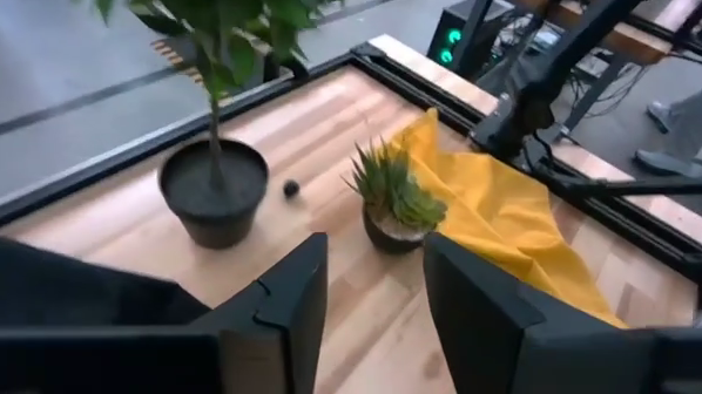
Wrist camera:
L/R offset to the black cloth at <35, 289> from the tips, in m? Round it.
0.33 m to the left or so.
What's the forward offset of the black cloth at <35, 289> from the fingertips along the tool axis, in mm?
228 mm from the fingertips.
